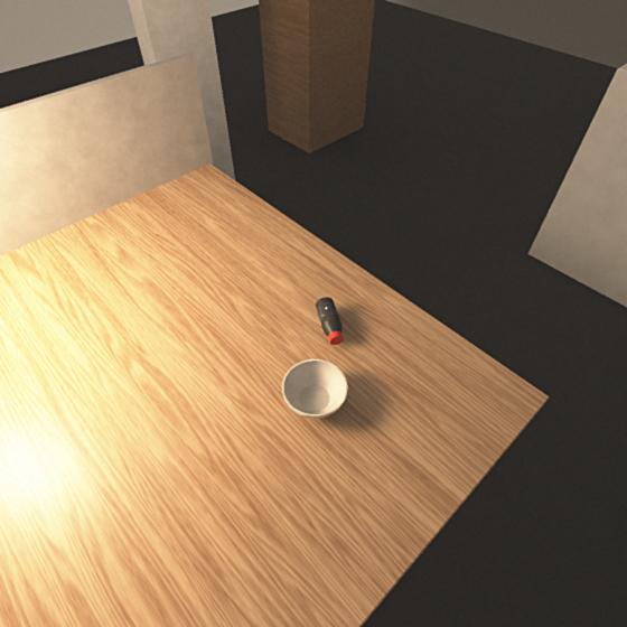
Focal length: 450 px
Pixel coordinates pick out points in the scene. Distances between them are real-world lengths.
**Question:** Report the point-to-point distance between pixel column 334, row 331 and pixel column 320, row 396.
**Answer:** About 14 centimeters.

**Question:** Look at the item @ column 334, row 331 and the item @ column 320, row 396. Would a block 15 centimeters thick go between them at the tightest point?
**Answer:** No.

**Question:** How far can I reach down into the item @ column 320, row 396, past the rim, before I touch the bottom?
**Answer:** About 4 centimeters.

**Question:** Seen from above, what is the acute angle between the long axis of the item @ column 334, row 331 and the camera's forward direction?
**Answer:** About 13°.

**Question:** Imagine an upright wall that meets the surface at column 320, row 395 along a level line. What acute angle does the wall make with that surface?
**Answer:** About 90°.

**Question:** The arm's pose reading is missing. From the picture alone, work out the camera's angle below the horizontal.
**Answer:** About 49°.

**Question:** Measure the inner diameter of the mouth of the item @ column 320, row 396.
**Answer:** About 12 centimeters.

